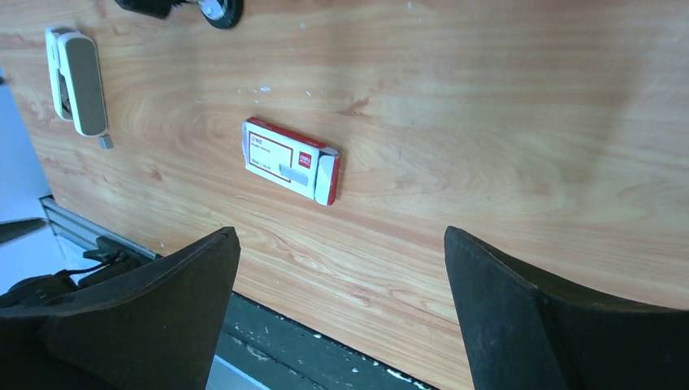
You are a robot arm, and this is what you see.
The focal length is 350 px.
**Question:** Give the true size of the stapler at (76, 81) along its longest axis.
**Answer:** roughly 10.7 cm

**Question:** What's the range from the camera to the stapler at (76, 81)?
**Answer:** roughly 34.4 cm

